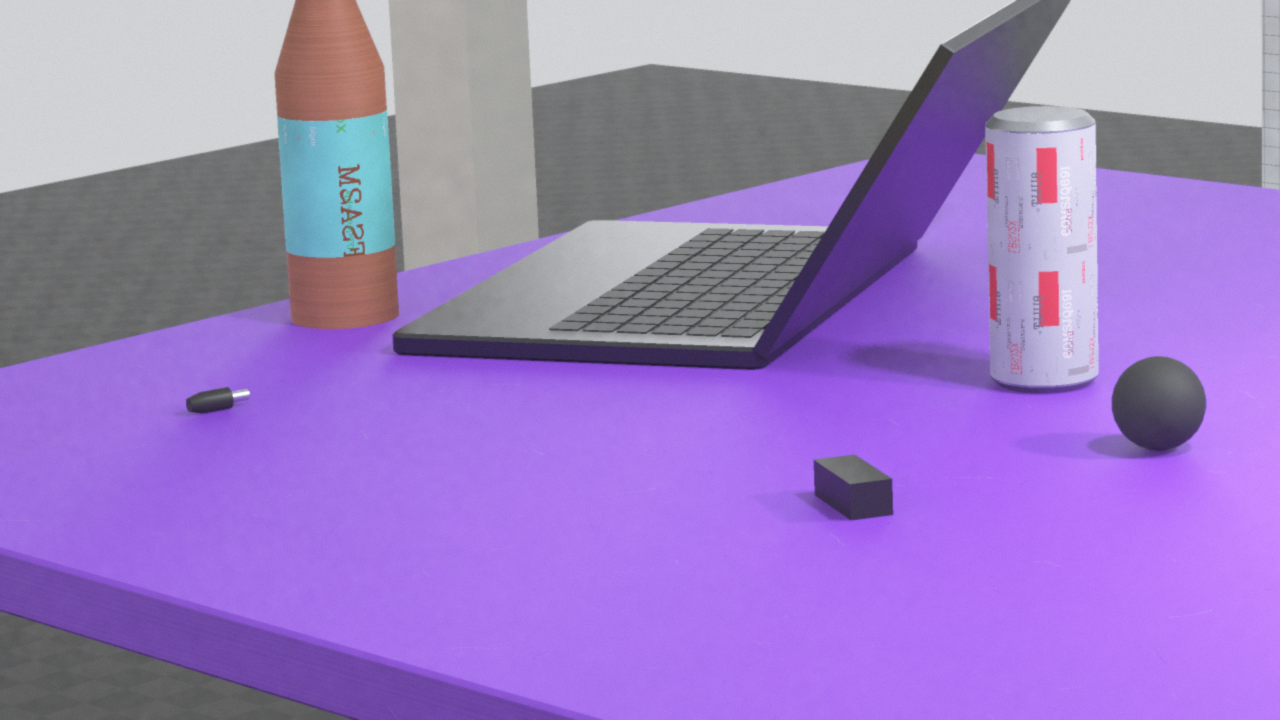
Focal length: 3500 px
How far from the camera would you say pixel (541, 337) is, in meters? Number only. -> 1.82
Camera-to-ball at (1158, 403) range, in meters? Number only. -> 1.57
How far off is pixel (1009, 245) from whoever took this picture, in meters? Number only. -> 1.69
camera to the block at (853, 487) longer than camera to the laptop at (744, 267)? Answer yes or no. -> no
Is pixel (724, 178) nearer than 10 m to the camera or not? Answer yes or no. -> yes
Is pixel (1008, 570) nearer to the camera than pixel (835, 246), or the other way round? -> pixel (1008, 570)
